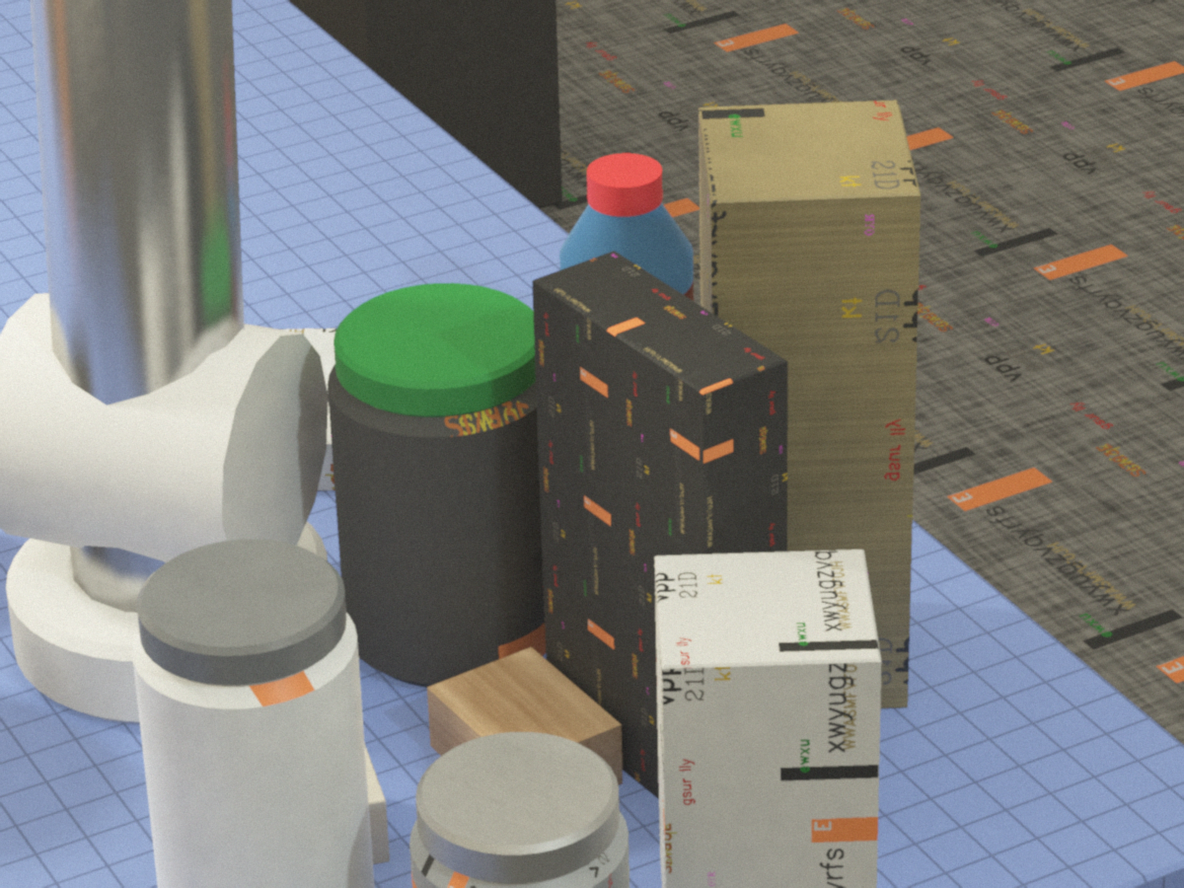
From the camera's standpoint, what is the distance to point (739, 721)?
1169 mm

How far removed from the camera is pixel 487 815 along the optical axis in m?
1.143

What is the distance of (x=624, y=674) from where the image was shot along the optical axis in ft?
4.252

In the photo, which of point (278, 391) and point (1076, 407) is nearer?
point (278, 391)

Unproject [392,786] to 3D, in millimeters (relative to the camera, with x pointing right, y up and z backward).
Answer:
(-72, -123, -1316)

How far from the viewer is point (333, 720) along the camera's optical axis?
1156mm

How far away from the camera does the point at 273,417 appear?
133.0 centimetres

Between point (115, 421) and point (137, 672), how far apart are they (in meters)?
0.176

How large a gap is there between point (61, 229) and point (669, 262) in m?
0.279

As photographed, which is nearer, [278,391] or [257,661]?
[257,661]

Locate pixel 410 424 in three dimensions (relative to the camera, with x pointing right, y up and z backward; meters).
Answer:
(-0.065, 0.007, -1.306)

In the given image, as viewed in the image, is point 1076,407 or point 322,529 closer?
point 322,529

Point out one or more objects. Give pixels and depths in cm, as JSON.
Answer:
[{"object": "jar", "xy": [519, 817], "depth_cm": 114.2}]

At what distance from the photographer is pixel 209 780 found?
3.780ft

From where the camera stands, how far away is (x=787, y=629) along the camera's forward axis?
1.173 meters

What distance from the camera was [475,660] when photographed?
1355 millimetres

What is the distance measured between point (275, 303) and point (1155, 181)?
170.5 cm

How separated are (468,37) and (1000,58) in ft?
1.985
